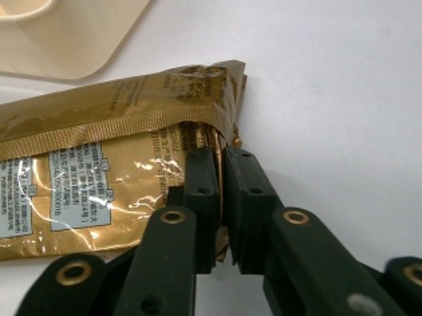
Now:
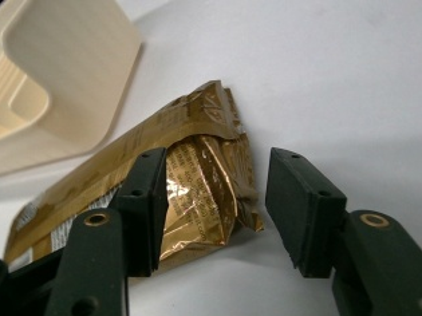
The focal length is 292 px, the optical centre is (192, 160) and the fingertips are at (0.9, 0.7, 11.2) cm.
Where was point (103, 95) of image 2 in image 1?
[113, 20]
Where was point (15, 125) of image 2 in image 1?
out of view
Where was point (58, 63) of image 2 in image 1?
out of view
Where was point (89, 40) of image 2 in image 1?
out of view
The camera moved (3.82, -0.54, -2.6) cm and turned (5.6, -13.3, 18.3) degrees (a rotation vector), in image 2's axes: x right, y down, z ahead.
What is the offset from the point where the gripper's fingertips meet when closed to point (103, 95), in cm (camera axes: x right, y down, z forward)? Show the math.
Match in image 1: (113, 20)
Lens distortion: small
Corrected for the turn = (113, 20) rotated by (-5.6, 13.3, -18.3) degrees = (151, 78)
Disparity in x = 151 - 103 = 48 px
Pixels from centre = 151 - 192 = -41 px
Depth = (focal length * move right - pixels from centre * move ahead) / disparity = (292 * 3.82 - (-41) * (-2.6)) / 48 = (1115.44 - 106.6) / 48 = 1008.84 / 48 = 21.0 cm
Right of the camera = (x - centre x) * depth / focal length = (103 - 192) * 21.0 / 292 = -6.4 cm
Down from the camera = (y - centre y) * depth / focal length = (95 - 160) * 21.0 / 292 = -4.7 cm
Offset = (right, down, depth) - fingertips = (-6.4, -4.7, 21.0) - (0.9, 0.7, 11.2) = (-7.3, -5.4, 9.8) cm
Is that point where the fingertips would close? no
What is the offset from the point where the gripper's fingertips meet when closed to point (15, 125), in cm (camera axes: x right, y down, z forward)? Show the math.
Match in image 1: out of view, so can't triangulate
Depth ≈ 20.7 cm
Right of the camera ≈ -12.7 cm
Down from the camera ≈ -2.5 cm
Offset = (right, down, depth) - fingertips = (-12.7, -2.5, 20.7) - (0.9, 0.7, 11.2) = (-13.6, -3.2, 9.5) cm
Is that point where the fingertips would close? no
